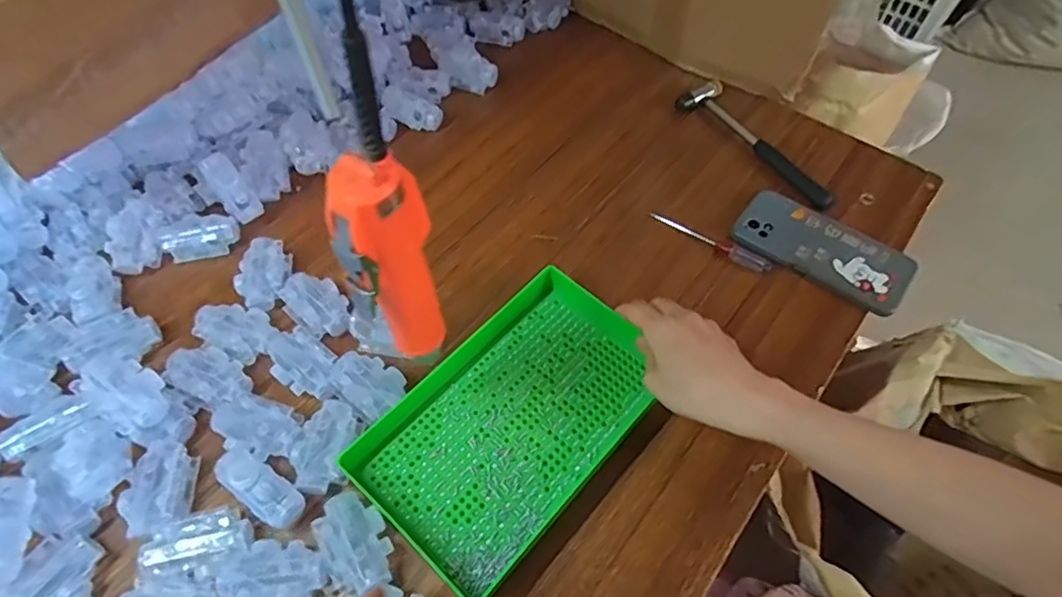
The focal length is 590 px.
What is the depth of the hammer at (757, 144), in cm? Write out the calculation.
Edge pixels: (683, 92), (833, 200)
Real size across the view ≈ 20.6 cm
Size in pixels = √((833 − 683)² + (200 − 92)²) = 185 px
Distance = focal length × real size ÷ size in pixels = 590 × 20.6 ÷ 185 = 65.7 cm
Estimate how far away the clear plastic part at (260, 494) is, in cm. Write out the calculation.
Edge pixels: (222, 456), (297, 520)
Real size across the view ≈ 7.3 cm
Size in pixels = √((297 − 222)² + (520 − 456)²) = 99 px
Distance = focal length × real size ÷ size in pixels = 590 × 7.3 ÷ 99 = 43.5 cm
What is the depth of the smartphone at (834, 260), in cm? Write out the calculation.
Edge pixels: (743, 210), (905, 291)
Real size across the view ≈ 17.9 cm
Size in pixels = √((905 − 743)² + (291 − 210)²) = 181 px
Distance = focal length × real size ÷ size in pixels = 590 × 17.9 ÷ 181 = 58.3 cm
